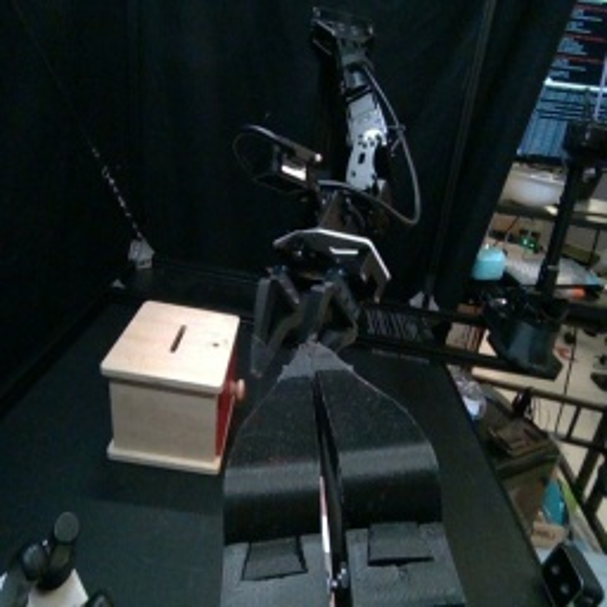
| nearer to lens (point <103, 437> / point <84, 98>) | Point <103, 437> |
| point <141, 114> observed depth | 76.3 cm |
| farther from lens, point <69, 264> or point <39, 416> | Point <69, 264> |
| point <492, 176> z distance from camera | 77.6 cm |
